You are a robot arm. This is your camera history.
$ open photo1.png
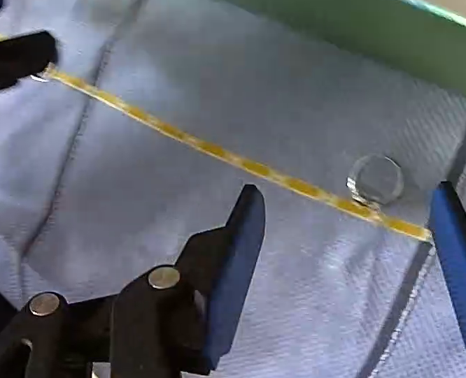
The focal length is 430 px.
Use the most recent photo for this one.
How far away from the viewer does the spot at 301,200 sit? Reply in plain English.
The spot at 301,200 sits about 16.1 cm away.
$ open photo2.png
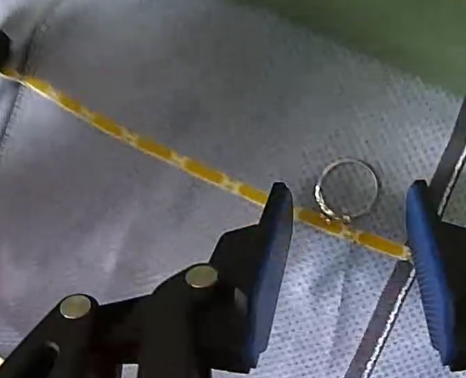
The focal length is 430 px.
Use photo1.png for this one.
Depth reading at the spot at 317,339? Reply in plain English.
Depth: 15.8 cm.
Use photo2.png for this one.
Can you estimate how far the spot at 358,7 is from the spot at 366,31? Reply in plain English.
About 1.5 cm apart.
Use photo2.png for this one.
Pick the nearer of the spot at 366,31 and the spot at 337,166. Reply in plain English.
Going with the spot at 366,31.
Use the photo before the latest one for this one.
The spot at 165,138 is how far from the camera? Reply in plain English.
I'd say 18.2 cm.
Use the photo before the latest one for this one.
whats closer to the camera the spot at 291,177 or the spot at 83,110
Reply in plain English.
The spot at 291,177, by the look of it.
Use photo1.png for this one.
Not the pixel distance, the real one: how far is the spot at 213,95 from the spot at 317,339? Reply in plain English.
I get 10.5 cm.
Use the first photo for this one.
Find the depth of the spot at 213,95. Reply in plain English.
Around 17.4 cm.
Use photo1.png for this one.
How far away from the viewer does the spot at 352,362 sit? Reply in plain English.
Estimated at 15.2 cm.
